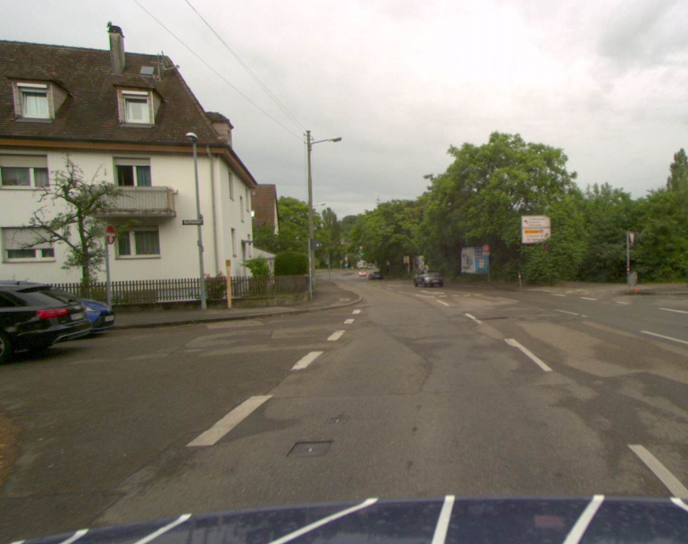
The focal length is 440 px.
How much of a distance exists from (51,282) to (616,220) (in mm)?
36525

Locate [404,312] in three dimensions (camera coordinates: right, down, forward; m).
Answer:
(2.44, 1.54, 16.65)

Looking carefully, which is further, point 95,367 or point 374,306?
point 374,306

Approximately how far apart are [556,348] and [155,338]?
10.2 m

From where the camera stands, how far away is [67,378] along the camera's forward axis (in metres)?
8.72

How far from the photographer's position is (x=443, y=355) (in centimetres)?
824

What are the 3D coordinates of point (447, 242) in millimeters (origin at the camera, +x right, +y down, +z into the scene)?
(10985, -3035, 44235)

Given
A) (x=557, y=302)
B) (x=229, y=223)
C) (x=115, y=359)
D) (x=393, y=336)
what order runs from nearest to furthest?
(x=115, y=359)
(x=393, y=336)
(x=557, y=302)
(x=229, y=223)

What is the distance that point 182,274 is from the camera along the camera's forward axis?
21366mm

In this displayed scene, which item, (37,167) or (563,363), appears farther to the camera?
(37,167)

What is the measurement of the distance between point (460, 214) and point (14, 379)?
93.7ft

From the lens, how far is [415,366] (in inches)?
302

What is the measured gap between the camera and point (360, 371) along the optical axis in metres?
7.55

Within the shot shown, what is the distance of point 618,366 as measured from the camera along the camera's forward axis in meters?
6.18

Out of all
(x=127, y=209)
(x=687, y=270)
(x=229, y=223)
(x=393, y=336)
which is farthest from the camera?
(x=687, y=270)

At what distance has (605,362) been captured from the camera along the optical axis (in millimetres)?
6518

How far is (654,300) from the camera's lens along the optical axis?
16396 millimetres

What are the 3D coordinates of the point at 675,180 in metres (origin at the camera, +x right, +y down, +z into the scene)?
(36.49, -10.19, 41.49)

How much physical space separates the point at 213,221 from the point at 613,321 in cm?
1690

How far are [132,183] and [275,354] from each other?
733 inches

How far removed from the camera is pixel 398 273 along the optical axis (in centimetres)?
7685

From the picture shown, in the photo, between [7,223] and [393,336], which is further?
[7,223]

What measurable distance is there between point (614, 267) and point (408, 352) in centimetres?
2845
